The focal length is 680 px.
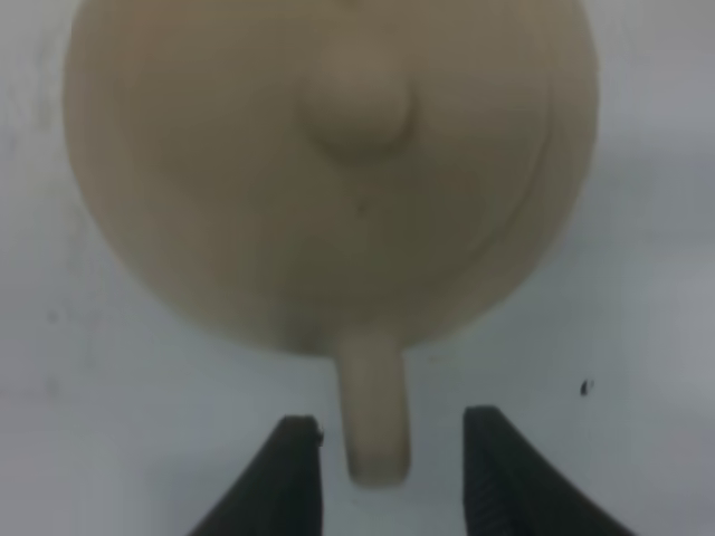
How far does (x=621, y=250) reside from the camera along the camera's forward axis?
18.6 centimetres

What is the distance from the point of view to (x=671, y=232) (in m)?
0.187

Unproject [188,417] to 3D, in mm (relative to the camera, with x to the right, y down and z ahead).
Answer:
(-45, 39, 178)

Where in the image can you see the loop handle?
[374,419]

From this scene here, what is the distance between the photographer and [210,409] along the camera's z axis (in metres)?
0.179

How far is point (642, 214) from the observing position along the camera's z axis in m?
0.185

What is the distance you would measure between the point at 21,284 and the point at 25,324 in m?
0.010

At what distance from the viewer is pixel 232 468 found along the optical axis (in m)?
0.182

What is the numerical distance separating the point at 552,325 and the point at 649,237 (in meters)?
0.036

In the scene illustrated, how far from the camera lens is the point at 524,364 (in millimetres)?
188

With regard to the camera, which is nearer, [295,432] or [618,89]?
[295,432]

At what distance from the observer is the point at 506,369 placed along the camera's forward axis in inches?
7.40

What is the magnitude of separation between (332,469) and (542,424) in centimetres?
6.0

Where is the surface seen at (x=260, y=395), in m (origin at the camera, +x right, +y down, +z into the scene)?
(-0.026, 0.033, 0.180)

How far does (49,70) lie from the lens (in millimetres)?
160

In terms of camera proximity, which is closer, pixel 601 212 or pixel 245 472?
pixel 245 472

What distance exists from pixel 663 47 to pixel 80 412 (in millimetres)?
177
